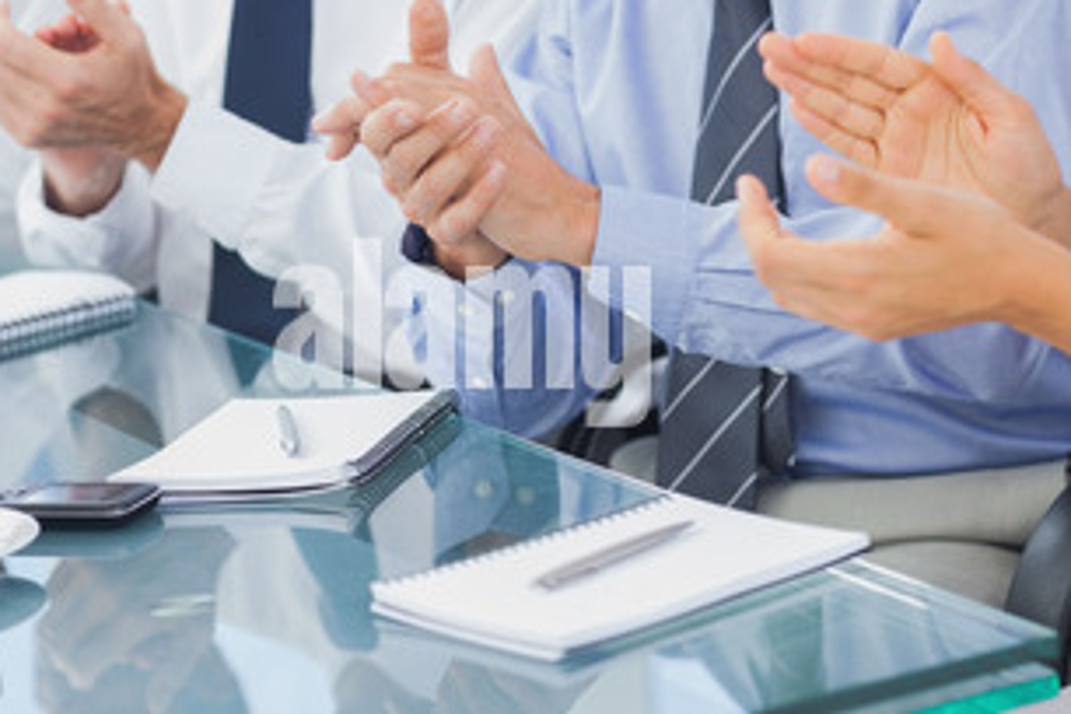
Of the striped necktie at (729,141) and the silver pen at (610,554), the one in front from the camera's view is the silver pen.
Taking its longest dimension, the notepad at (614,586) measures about 0.23 m.
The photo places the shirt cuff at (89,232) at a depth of 2.37 m.
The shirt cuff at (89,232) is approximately 0.08 m in width.
